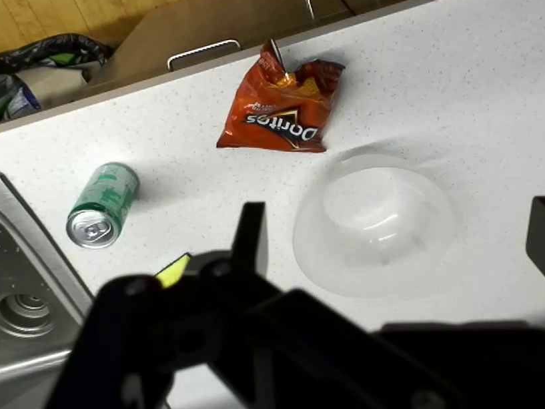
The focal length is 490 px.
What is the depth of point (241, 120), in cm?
53.8
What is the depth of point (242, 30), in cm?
73.2
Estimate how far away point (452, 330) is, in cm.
10.0
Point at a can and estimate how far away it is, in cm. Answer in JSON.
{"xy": [102, 207], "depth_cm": 52.1}
